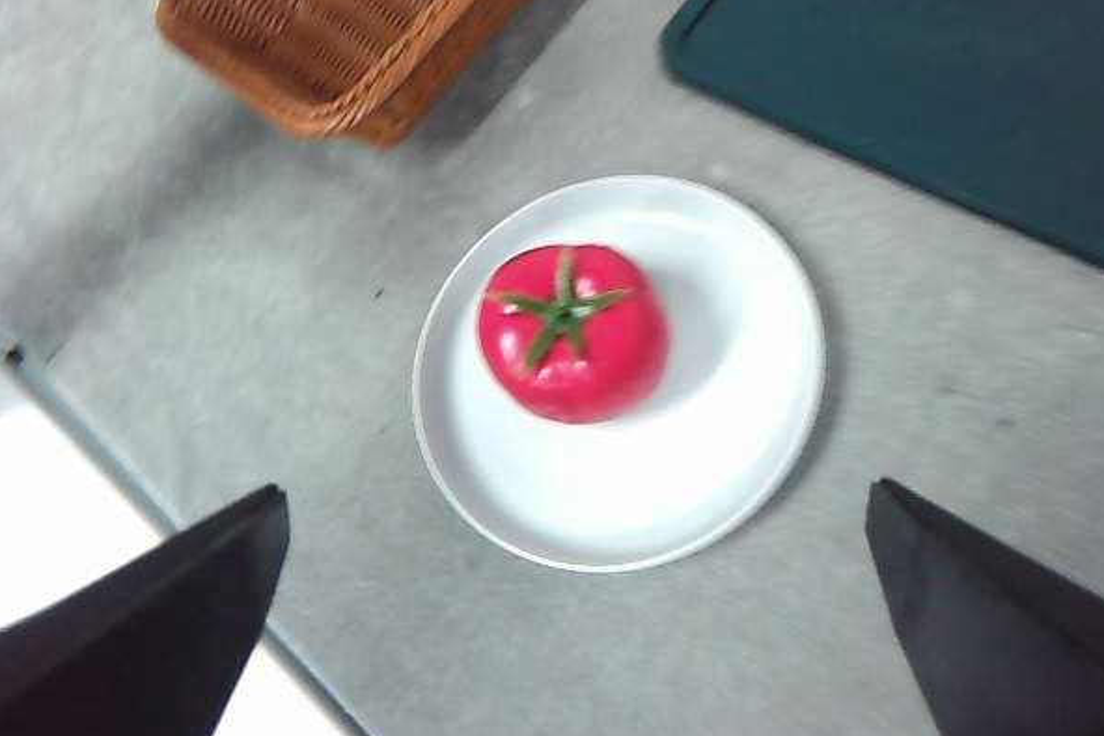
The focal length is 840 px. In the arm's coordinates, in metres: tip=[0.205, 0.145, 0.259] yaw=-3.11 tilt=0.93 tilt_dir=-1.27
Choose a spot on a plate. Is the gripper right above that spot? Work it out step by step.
Plate: pixel (713, 459)
Spot straight below the gripper: (778, 676)
Gap right in the image: about -0.016 m
Gap up in the image: about 0.083 m
Image right, in the arm's axes = (cos(yaw), sin(yaw)) = (cos(-3.11), sin(-3.11)) = (-1.000, -0.032)
Image up, in the arm's axes = (-sin(yaw), cos(yaw)) = (0.032, -1.000)
Move = gap right * image right + gap up * image up = -0.016 * (-1.000, -0.032) + 0.083 * (0.032, -1.000) = (0.019, -0.082) m
New position = tip + move = (0.205, 0.145) + (0.019, -0.082) = (0.224, 0.063) m
Distance to move = sqrt(0.019^2 + (-0.082)^2) = 0.084 m
Lined up (within 0.02 m)? 0.084 >= 0.02, so no
